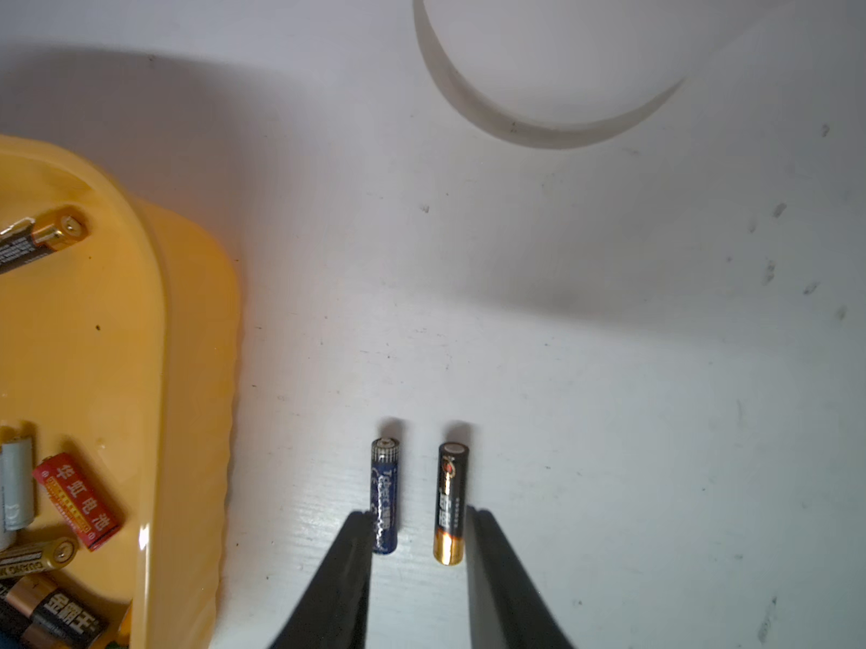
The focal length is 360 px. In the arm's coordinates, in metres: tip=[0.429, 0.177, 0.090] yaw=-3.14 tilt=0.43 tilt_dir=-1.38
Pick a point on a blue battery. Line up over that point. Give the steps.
Blue battery: pixel (385, 494)
Where the gripper would land: (429, 429)
Offset right in the picture ≈ -0.020 m
Offset up in the picture ≈ -0.025 m
Picture right, in the arm's axes = (cos(yaw), sin(yaw)) = (cos(-3.14), sin(-3.14)) = (-1.000, -0.002)
Picture up, in the arm's axes = (-sin(yaw), cos(yaw)) = (0.002, -1.000)
Move = offset right × picture right + offset up × picture up = -0.020 × (-1.000, -0.002) + (-0.025) × (0.002, -1.000) = (0.020, 0.025) m
New position = tip + move = (0.429, 0.177) + (0.020, 0.025) = (0.449, 0.202) m
Length of the move = √(0.020² + 0.025²) = 0.032 m
Lined up to begin with (within 0.02 m)? 0.032 ≥ 0.02, so no
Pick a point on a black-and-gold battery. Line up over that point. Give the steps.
Black-and-gold battery: pixel (451, 501)
Where the gripper would land: (429, 429)
Offset right in the picture ≈ 0.010 m
Offset up in the picture ≈ -0.026 m
Picture right, in the arm's axes = (cos(yaw), sin(yaw)) = (cos(-3.14), sin(-3.14)) = (-1.000, -0.002)
Picture up, in the arm's axes = (-sin(yaw), cos(yaw)) = (0.002, -1.000)
Move = offset right × picture right + offset up × picture up = 0.010 × (-1.000, -0.002) + (-0.026) × (0.002, -1.000) = (-0.010, 0.026) m
New position = tip + move = (0.429, 0.177) + (-0.010, 0.026) = (0.419, 0.203) m
Length of the move = √((-0.010)² + 0.026²) = 0.028 m
Lined up to begin with (within 0.02 m)? 0.028 ≥ 0.02, so no
